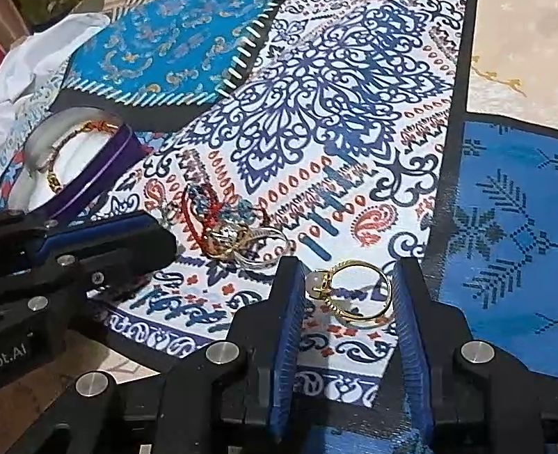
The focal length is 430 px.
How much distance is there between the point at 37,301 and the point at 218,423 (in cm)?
8.0

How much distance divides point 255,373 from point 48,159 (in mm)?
267

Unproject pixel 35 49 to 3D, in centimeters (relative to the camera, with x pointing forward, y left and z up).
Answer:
(83.2, 58.9, 38.3)

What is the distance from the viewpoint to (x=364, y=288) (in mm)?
135

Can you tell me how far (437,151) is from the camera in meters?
0.16

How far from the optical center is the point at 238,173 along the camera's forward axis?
0.19 meters

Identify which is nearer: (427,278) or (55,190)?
(427,278)

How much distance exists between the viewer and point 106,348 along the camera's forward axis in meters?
0.14

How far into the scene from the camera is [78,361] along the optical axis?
13.8cm

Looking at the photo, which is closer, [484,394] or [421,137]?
[484,394]

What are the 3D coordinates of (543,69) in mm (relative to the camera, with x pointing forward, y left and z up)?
(181, -136, 79)

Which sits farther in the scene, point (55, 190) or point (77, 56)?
point (77, 56)

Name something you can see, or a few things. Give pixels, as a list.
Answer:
- gold ring (353,291)

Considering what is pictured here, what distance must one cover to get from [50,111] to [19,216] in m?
0.21

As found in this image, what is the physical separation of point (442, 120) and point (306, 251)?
3.06 inches

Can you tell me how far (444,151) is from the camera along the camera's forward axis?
15.6 centimetres

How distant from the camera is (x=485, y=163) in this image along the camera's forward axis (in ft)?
0.48

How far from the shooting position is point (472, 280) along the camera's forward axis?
124mm
